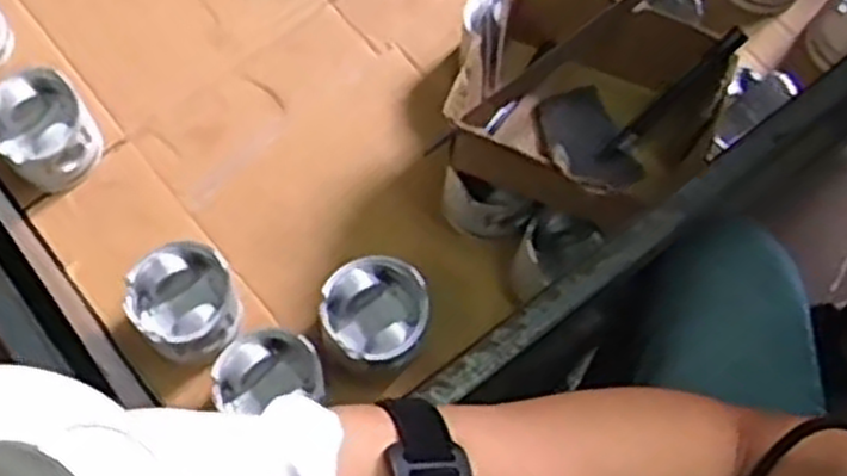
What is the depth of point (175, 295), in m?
0.824
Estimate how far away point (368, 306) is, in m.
0.818
